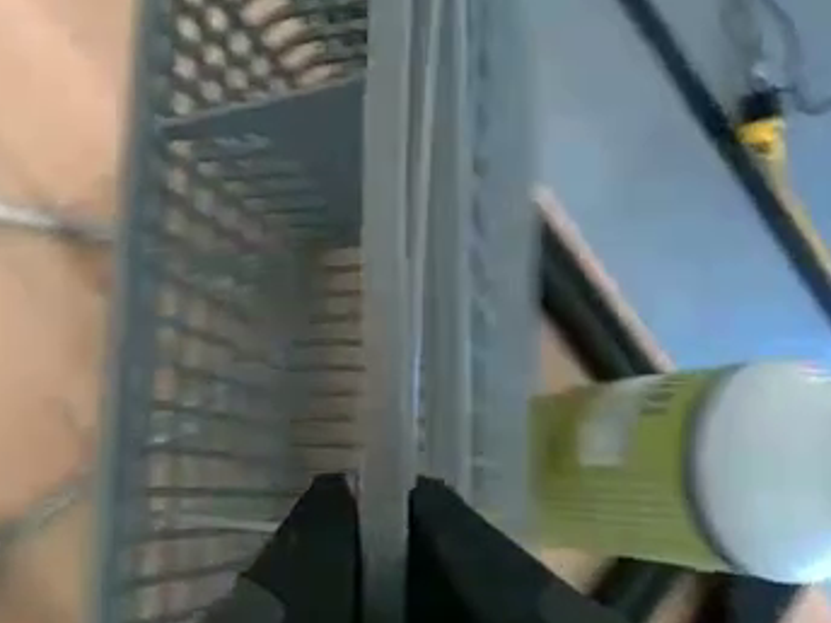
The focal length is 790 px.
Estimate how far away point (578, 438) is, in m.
0.272
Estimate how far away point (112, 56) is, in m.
0.257
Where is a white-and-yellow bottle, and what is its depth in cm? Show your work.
Pixel: (793, 467)
Edges: (795, 582), (815, 370)
Size in the image = √((815 − 795)² + (582 − 370)²) = 213 px
Real size ≈ 6.0 cm
Distance = focal length × real size / size in the image = 790 × 6.0 / 213 = 22.3 cm
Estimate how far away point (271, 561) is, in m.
0.078
